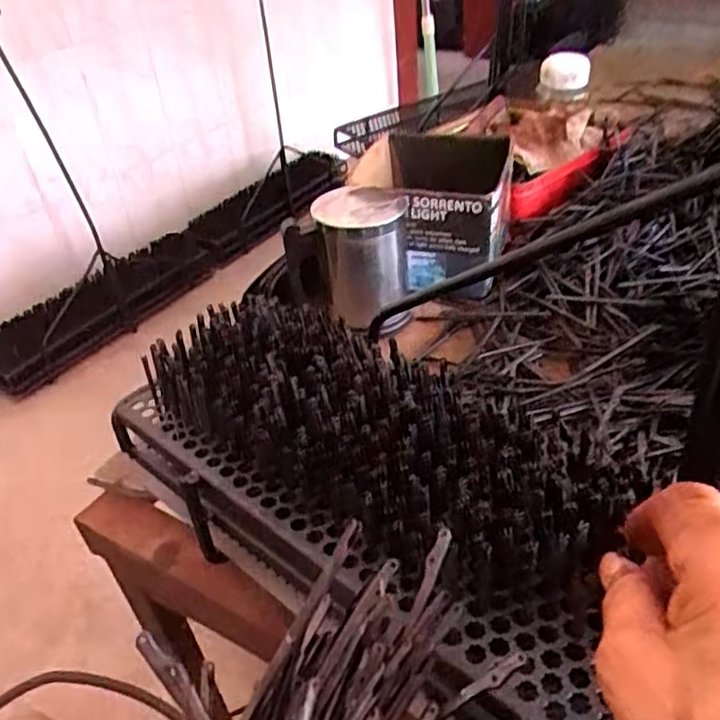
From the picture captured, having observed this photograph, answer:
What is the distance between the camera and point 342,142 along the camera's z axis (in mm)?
1368

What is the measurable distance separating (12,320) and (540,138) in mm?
1210

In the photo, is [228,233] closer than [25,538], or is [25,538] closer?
[25,538]

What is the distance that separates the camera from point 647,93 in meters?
1.014

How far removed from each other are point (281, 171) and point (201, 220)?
0.282m

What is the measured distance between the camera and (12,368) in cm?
148.5

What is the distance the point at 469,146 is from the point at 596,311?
0.219 metres

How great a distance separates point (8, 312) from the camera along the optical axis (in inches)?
58.97

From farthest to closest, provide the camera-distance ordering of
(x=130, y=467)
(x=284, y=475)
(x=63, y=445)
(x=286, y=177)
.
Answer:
1. (x=286, y=177)
2. (x=63, y=445)
3. (x=130, y=467)
4. (x=284, y=475)

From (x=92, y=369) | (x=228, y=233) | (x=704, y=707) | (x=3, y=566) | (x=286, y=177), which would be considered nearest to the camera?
(x=704, y=707)

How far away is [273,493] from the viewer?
0.351 m

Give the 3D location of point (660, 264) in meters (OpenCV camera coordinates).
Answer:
(0.268, -0.085, 0.593)

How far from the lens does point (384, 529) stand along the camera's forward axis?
11.15 inches

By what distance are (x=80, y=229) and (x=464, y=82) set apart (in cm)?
86.4

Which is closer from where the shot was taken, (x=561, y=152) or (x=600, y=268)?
(x=600, y=268)

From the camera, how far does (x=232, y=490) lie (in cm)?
35.5

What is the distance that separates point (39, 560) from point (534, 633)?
1.128m

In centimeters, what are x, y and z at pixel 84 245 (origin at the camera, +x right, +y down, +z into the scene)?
(-61.5, -25.5, 148.5)

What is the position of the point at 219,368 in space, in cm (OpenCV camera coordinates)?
(-8.1, 0.5, 38.6)

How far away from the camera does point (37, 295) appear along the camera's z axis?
1511 millimetres

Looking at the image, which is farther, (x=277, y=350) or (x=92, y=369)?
(x=92, y=369)

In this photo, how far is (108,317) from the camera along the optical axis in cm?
159.2

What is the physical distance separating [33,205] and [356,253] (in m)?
1.095
